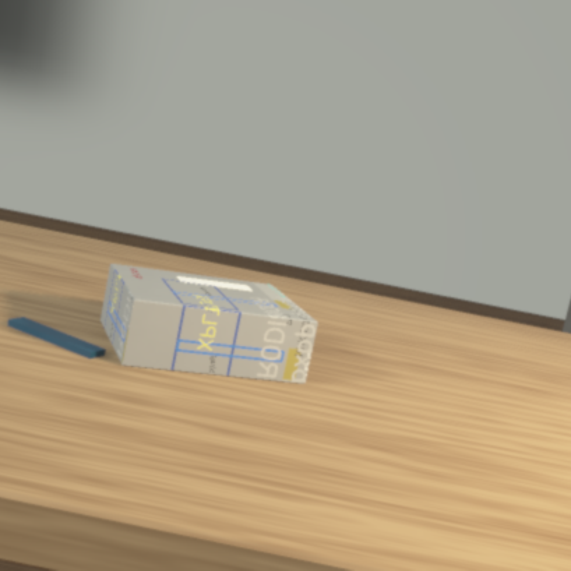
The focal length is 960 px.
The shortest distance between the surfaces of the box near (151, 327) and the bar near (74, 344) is 8 millimetres.
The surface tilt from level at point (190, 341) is 90°.
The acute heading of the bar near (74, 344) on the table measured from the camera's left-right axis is 29°.
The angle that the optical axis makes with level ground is 11°.
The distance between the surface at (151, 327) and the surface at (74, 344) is 50 millimetres.
